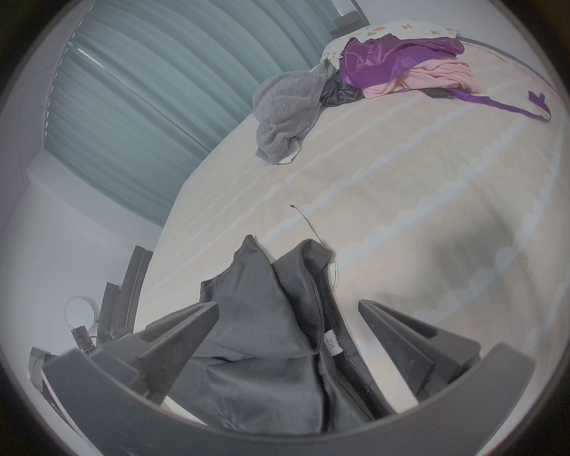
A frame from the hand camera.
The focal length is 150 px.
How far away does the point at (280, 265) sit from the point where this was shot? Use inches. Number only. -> 6.6
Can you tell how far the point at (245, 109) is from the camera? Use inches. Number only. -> 42.4
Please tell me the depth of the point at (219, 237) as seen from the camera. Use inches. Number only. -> 11.8
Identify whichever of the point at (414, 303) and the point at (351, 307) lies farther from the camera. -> point at (351, 307)
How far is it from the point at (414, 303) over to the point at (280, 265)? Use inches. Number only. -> 5.1
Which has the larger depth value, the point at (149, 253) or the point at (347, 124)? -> point at (149, 253)
